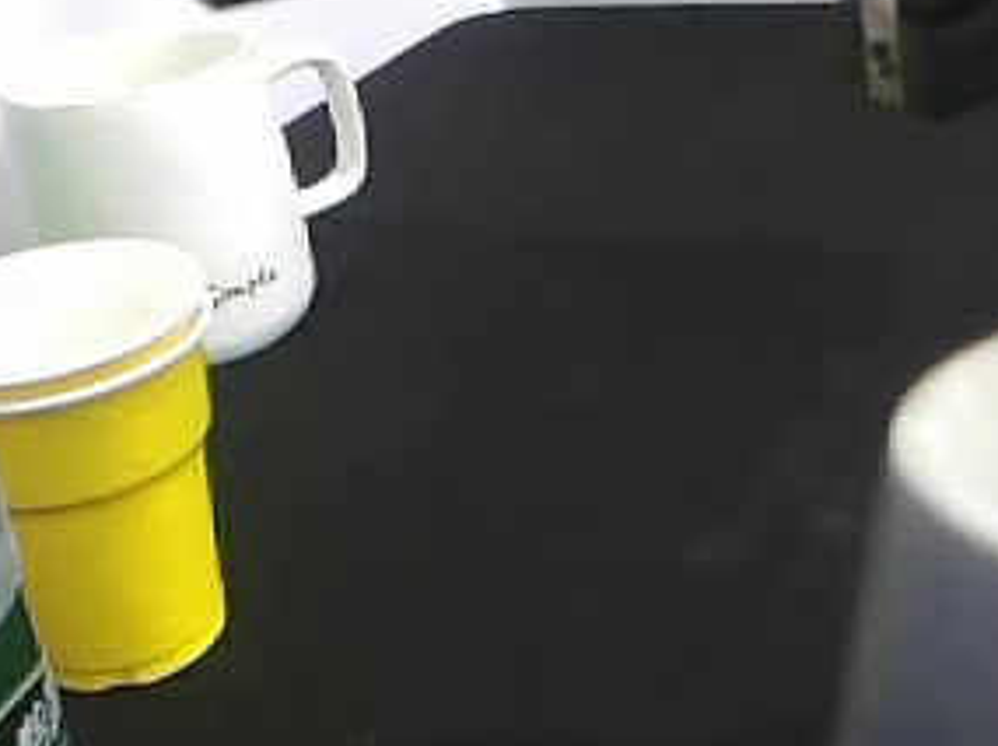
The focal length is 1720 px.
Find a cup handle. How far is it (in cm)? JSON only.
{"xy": [351, 148], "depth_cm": 58.5}
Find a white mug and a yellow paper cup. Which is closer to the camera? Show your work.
White mug: at (141, 134), depth ≈ 51.8 cm
Yellow paper cup: at (64, 341), depth ≈ 38.3 cm
Compare the depths: 38.3 < 51.8
Closer: yellow paper cup
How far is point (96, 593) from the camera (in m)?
0.377
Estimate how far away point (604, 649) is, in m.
0.370
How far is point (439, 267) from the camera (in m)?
0.568
